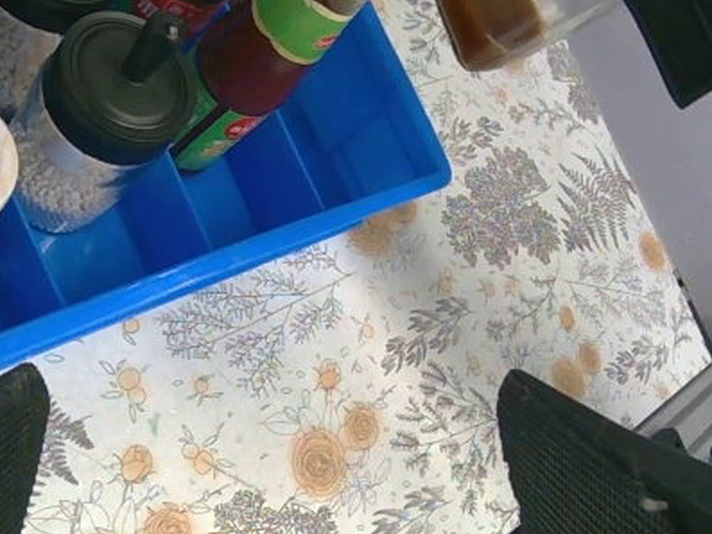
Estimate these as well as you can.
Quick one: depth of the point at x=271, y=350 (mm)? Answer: About 460 millimetres.
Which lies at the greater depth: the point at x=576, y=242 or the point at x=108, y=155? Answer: The point at x=576, y=242.
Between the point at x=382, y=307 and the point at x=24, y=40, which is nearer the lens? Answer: The point at x=24, y=40.
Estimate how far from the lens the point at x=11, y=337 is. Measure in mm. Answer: About 282 millimetres.
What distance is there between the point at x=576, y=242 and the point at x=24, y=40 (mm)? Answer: About 512 millimetres.
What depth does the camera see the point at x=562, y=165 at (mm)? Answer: About 728 millimetres.
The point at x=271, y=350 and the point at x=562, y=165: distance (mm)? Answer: About 386 millimetres.
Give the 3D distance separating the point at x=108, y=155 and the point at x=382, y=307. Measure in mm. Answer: About 255 millimetres.
